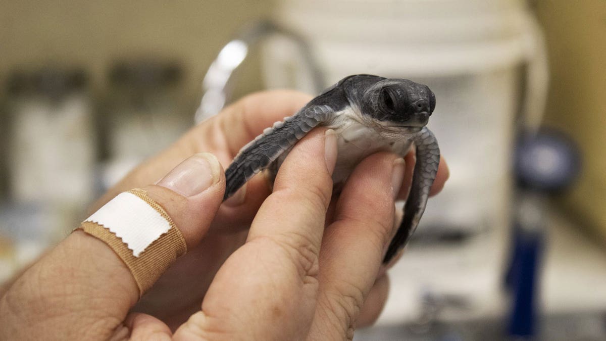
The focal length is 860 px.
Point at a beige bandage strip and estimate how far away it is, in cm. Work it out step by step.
Location: (149, 254)
Edge pixels: (84, 221), (173, 260)
Size in the image = sqrt((173 - 84)**2 + (260 - 221)**2) = 97 px
True size ~ 2.3 cm
Depth = focal length * true size / size in the image = 860 * 2.3 / 97 = 20.4 cm
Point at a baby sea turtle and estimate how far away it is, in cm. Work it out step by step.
Location: (358, 136)
Edge pixels: (240, 151), (433, 135)
Size in the image = sqrt((433 - 240)**2 + (151 - 135)**2) = 194 px
True size ~ 5.2 cm
Depth = focal length * true size / size in the image = 860 * 5.2 / 194 = 23.1 cm
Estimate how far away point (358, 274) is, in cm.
21.8
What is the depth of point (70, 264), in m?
0.20
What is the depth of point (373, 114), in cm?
22.3
